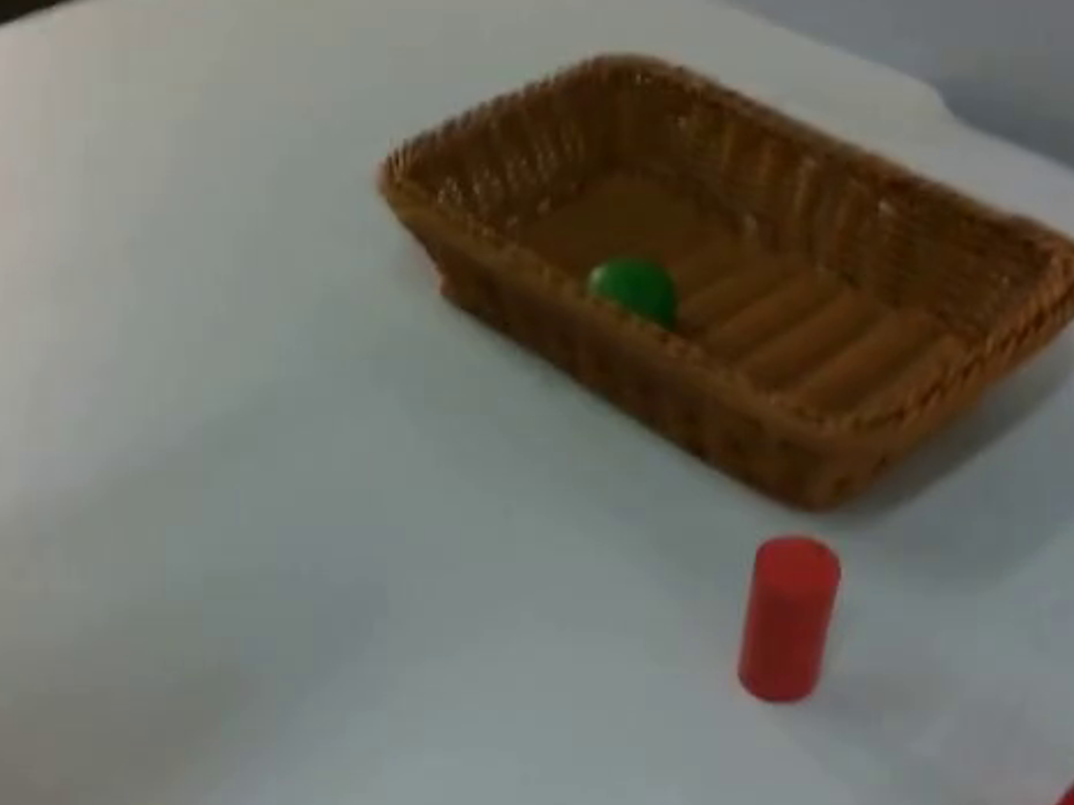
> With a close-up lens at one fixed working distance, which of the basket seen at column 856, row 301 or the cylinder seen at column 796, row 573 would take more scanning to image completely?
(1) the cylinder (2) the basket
(2)
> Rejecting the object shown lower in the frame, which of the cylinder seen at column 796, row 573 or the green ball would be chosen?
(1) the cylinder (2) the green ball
(2)
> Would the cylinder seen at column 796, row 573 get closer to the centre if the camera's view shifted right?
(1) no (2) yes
(2)
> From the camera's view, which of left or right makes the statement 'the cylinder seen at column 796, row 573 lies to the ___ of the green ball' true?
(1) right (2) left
(1)
